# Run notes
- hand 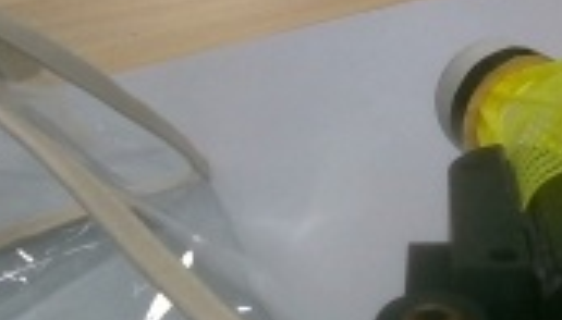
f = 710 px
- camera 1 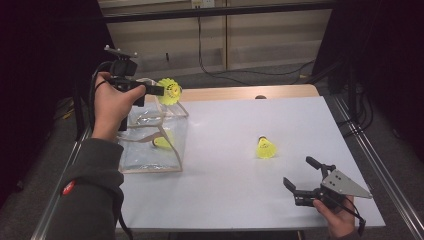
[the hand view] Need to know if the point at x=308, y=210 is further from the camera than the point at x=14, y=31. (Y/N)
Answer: Y
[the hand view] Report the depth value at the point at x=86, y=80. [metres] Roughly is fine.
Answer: 0.29
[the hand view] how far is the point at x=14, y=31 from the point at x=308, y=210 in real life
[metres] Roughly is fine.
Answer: 0.19
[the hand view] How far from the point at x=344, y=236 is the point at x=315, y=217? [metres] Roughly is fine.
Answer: 0.02
